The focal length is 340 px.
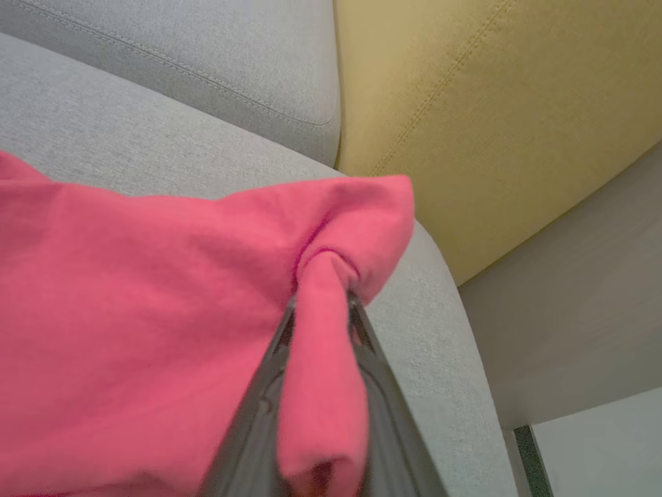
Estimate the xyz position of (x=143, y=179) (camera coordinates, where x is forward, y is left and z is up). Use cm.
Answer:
(20.1, 11.2, 4.1)

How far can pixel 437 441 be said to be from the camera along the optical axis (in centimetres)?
19.9

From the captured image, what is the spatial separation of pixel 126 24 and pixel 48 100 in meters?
0.22

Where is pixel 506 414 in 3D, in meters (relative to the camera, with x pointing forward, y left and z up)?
(0.623, -0.332, -0.313)

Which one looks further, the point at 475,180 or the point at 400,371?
the point at 475,180

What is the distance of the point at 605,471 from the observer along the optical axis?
1.709ft

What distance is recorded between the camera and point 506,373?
0.53 meters

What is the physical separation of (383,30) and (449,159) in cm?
24.5

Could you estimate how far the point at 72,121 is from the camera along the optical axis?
205 mm

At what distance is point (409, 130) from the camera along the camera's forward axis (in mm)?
420

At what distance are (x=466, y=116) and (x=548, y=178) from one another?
0.15 m

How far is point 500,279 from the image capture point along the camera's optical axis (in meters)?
0.57

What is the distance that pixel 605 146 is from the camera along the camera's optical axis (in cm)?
40.8

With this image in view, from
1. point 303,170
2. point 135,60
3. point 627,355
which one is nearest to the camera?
point 303,170

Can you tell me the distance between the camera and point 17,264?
4.01 inches

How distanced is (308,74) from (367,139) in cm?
12.9

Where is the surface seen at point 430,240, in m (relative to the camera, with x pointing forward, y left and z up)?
(0.374, -0.108, 0.008)

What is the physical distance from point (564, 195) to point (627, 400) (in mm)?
360

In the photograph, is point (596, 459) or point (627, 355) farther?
point (596, 459)

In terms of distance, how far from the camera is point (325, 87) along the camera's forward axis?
1.671 ft

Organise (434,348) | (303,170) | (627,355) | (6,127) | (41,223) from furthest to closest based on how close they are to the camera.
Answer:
(627,355) > (303,170) > (434,348) > (6,127) > (41,223)

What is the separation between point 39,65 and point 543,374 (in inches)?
25.74
